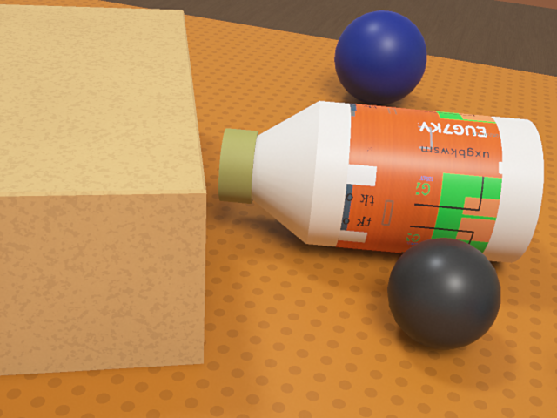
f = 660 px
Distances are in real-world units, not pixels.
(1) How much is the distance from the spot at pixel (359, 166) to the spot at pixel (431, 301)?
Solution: 2.3 inches
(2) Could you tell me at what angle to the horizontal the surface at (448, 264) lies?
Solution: 24 deg
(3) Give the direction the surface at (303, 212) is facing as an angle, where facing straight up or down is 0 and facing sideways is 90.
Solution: 84 deg
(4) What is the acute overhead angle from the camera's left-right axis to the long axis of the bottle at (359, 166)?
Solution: 3 deg
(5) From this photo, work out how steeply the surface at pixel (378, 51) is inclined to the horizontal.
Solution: 64 deg
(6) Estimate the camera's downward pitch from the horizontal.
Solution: 31 deg
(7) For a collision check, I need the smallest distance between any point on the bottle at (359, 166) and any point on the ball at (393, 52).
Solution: 4.1 inches
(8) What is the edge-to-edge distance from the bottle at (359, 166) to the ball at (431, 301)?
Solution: 0.5 inches
